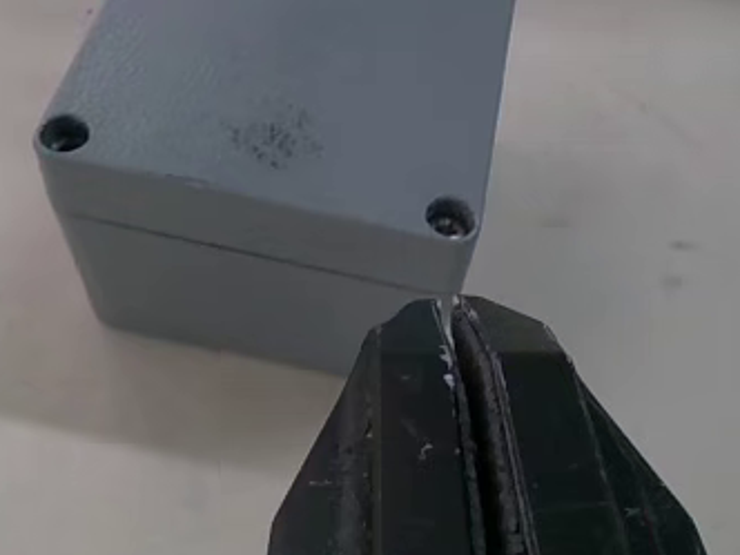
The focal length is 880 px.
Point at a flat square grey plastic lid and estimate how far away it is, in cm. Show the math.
Location: (284, 92)
Edges: (90, 32), (495, 117)
Span in the image = sqrt((495 - 90)^2 + (117 - 32)^2) = 414 px
True span ≈ 7.1 cm
Depth = focal length * true span / span in the image = 880 * 7.1 / 414 = 15.1 cm
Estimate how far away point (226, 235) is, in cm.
14.4
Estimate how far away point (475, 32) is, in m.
0.160
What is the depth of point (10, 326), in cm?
18.0
